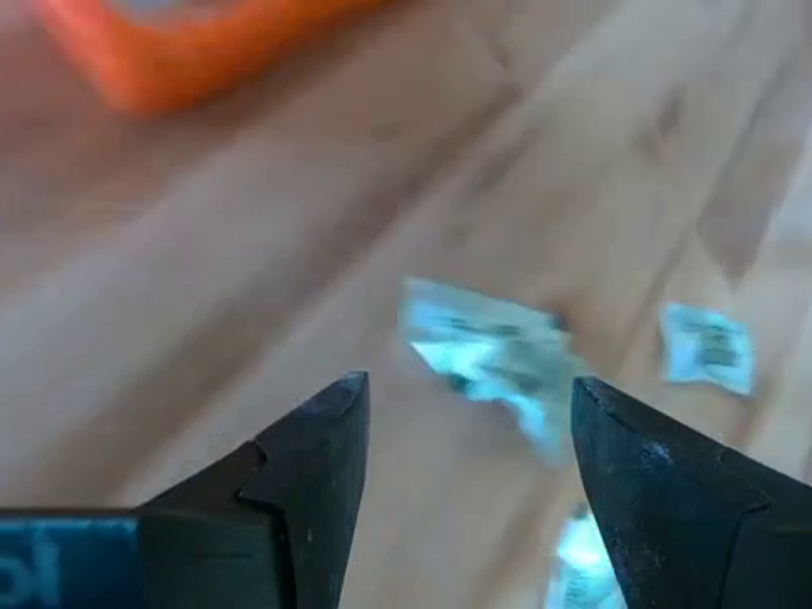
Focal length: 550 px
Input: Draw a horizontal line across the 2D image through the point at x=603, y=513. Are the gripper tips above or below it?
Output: Above
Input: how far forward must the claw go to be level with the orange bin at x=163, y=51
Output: 0.035 metres
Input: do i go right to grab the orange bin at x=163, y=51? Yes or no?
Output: No
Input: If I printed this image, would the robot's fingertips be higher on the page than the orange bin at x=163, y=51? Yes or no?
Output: No
